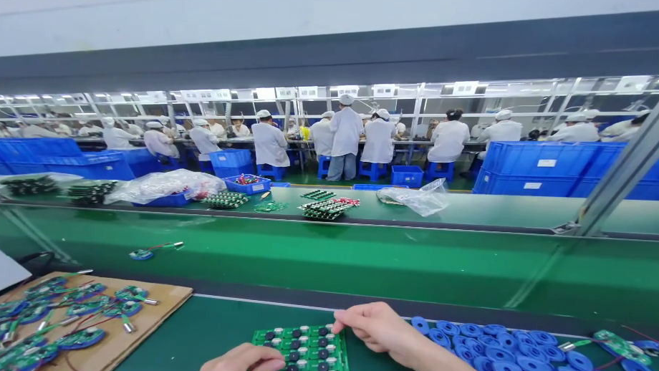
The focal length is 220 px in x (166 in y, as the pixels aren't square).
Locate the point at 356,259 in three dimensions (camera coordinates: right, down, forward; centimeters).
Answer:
(6.1, 22.0, 47.5)

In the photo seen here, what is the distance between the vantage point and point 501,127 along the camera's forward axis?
2858mm

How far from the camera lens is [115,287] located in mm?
388

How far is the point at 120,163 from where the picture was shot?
112.37 inches

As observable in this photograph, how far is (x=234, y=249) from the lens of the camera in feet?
1.810

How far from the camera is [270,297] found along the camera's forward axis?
35.3cm

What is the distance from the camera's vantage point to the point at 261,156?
11.761 ft

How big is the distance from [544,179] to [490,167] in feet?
1.307

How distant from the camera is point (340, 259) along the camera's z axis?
47.6 centimetres

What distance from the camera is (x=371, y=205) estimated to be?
0.830 m

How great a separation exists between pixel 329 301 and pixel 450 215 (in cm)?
59.9

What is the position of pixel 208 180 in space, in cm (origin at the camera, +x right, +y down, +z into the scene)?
(-50.6, -2.3, 98.7)

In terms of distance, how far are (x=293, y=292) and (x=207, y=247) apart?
0.323m

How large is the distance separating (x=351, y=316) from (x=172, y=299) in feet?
1.031

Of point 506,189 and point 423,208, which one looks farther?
point 506,189

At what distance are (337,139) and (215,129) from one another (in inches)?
126.81

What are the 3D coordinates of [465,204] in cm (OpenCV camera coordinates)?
(50.3, 9.5, 79.4)

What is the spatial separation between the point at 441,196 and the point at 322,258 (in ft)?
1.631

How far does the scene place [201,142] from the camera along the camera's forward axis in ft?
13.536
